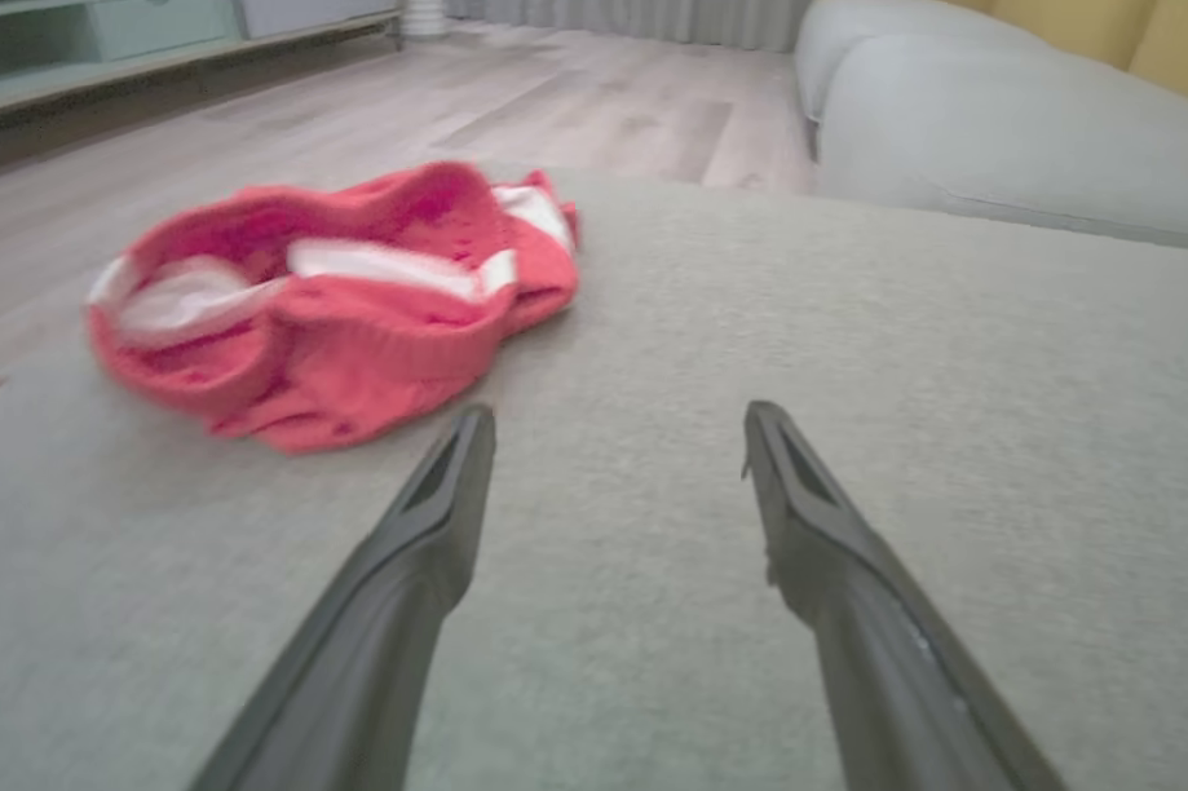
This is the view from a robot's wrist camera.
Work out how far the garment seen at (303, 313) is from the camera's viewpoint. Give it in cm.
About 19.2 centimeters from the camera.
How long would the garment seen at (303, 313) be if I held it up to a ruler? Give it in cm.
Probably 15.9 centimeters.
